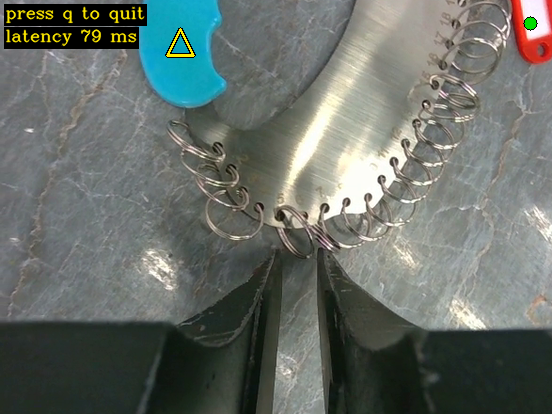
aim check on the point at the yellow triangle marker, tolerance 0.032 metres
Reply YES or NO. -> NO
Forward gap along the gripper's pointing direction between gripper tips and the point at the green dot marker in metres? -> The point at the green dot marker: 0.094 metres.
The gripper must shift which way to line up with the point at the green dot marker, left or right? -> Hmm, right.
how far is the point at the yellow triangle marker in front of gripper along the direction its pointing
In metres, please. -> The point at the yellow triangle marker: 0.054 metres.
